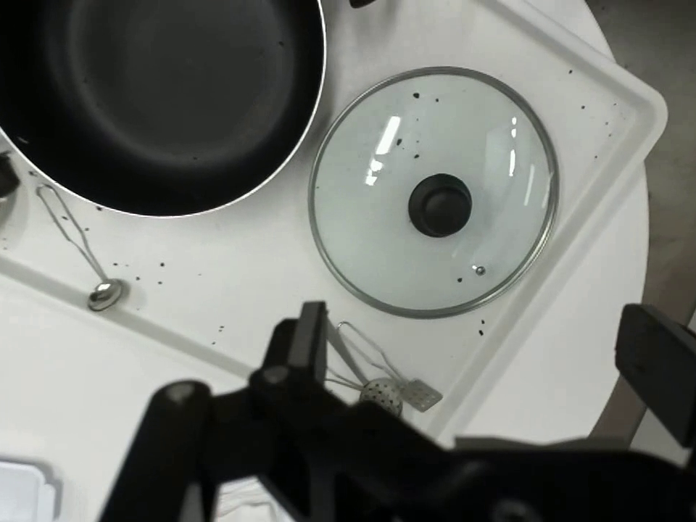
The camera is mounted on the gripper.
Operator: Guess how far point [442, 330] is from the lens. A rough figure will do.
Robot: 23 in
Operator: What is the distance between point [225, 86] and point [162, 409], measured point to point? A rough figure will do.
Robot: 17 in
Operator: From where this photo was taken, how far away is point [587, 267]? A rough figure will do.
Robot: 22 in
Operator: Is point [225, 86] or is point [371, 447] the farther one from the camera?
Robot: point [225, 86]
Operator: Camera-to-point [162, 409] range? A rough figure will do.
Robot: 4 in
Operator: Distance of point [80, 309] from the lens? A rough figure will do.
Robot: 21 in
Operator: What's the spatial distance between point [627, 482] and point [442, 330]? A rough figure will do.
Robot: 19 in
